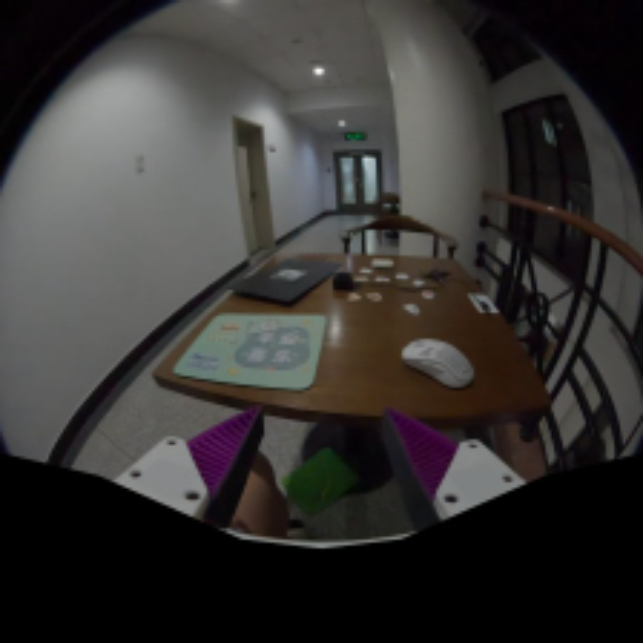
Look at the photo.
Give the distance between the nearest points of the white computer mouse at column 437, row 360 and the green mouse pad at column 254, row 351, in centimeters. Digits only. 13.5
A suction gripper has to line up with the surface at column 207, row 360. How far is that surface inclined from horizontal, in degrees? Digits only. 1
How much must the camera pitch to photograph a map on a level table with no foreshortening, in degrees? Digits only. 59
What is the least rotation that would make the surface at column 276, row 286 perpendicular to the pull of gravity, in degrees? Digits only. 2
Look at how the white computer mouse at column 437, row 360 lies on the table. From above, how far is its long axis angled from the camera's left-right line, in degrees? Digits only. 45
